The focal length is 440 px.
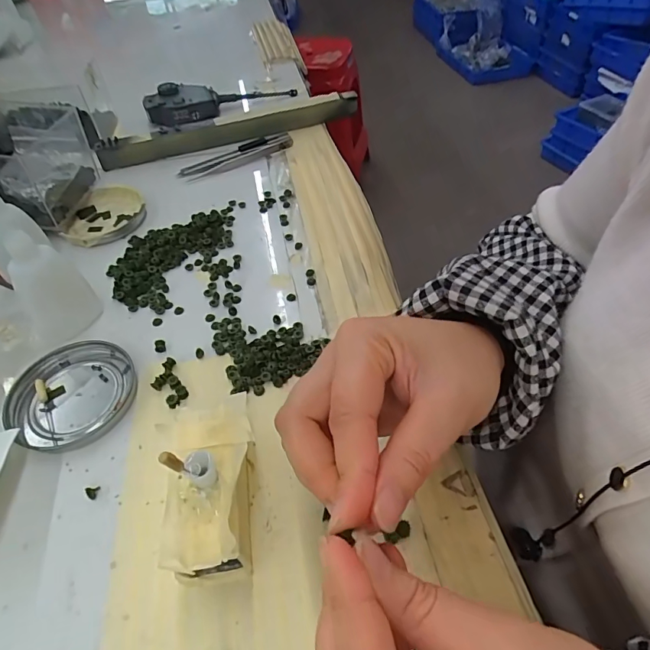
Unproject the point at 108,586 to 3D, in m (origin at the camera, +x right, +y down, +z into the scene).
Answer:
(-0.108, 0.130, 0.218)

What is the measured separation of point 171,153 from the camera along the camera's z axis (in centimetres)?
48.8

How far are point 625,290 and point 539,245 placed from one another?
0.349ft

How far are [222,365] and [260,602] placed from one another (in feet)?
0.47

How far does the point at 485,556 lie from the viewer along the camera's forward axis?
8.63 inches

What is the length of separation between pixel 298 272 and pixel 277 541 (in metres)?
0.20

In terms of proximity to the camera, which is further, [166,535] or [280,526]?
[280,526]

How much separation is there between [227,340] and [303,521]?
0.443 feet

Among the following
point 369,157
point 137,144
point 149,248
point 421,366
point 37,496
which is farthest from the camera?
point 369,157

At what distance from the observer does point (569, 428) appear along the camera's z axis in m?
0.23

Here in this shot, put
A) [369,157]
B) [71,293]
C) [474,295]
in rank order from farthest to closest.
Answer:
1. [369,157]
2. [71,293]
3. [474,295]

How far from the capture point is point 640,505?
0.19 metres

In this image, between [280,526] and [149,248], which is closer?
[280,526]

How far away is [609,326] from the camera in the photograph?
0.21 metres

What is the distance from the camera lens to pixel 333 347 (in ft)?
0.65

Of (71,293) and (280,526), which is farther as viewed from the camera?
(71,293)

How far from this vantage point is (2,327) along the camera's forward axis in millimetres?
311

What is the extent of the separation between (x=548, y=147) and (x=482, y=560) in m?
1.94

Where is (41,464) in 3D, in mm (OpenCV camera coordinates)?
(-167, 82, 258)

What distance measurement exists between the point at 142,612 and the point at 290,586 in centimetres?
7.1

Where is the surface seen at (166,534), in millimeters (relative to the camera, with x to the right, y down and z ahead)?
(-73, 96, 201)

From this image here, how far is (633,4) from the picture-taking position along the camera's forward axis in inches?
73.86

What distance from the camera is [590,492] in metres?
0.22
